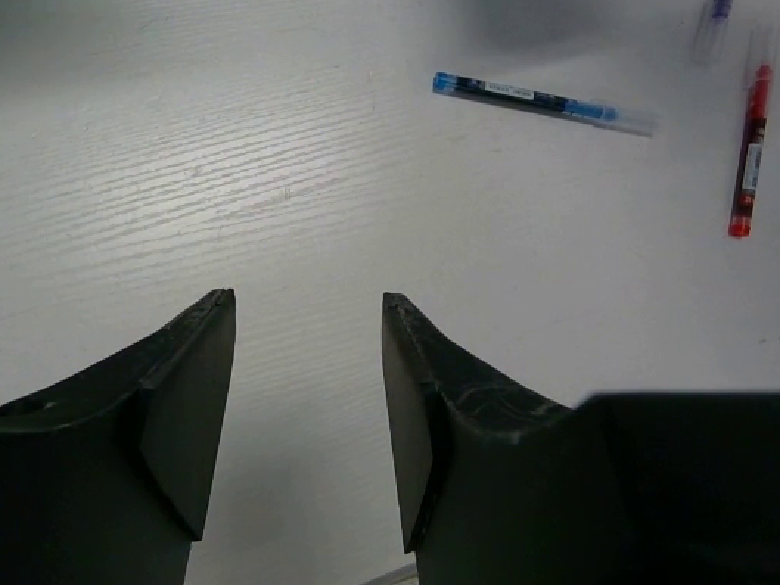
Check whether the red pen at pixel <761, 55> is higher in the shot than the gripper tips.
Yes

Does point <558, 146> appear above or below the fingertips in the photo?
Above

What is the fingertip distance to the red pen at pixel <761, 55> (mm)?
Roughly 391 millimeters

